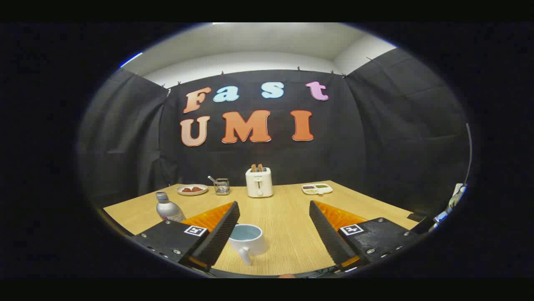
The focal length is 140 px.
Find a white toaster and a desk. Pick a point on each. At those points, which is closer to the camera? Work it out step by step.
White toaster: at (259, 182), depth: about 62.6 cm
Desk: at (288, 225), depth: about 35.4 cm
Depths: 35.4 < 62.6
Closer: desk
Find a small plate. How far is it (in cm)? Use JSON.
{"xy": [192, 190], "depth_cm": 73.3}
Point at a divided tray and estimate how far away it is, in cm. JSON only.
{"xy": [317, 188], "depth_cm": 66.6}
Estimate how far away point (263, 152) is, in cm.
89.4
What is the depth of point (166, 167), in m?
0.92
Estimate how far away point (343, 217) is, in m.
0.10
